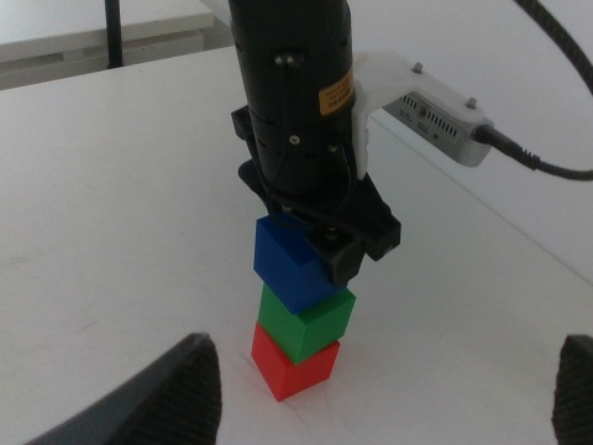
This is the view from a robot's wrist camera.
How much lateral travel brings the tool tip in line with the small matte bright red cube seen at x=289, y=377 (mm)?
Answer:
Left: 65 millimetres.
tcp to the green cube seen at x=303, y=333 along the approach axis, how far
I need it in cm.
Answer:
Around 24.5 centimetres.
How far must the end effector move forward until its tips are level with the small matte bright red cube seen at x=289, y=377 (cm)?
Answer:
Around 27.1 centimetres.
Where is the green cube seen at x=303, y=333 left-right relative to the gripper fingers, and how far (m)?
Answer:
Left: 0.050 metres.
